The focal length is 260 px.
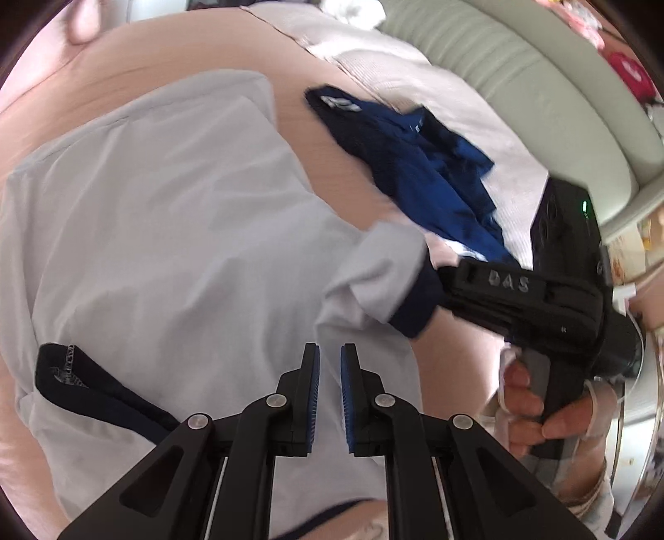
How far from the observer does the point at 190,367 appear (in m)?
0.125

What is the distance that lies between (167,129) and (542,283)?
12.74 inches

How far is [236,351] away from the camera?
0.448 ft

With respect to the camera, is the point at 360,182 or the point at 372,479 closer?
the point at 372,479

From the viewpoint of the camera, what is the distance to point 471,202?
0.941ft

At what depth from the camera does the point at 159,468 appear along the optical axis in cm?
4.4

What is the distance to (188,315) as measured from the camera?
13.1cm

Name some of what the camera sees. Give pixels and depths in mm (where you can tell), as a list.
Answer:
- pale grey shirt (167, 215): 165 mm
- pink bed sheet (308, 145): 262 mm
- pale green padded headboard (538, 91)
- crumpled navy blue garment (418, 166): 263 mm

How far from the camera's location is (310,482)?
0.125 m

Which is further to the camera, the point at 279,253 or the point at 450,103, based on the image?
the point at 450,103

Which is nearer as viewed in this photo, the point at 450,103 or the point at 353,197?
the point at 353,197

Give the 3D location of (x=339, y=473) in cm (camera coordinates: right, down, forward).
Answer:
(0.6, 12.2, 13.0)

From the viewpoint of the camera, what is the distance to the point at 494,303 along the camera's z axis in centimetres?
9.0

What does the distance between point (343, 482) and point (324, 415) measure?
5.2 centimetres

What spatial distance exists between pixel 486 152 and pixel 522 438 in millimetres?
456

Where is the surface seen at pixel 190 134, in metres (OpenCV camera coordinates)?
(-0.140, -0.149, 0.196)

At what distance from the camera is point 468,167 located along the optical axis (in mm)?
307

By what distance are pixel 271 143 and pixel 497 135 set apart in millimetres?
520
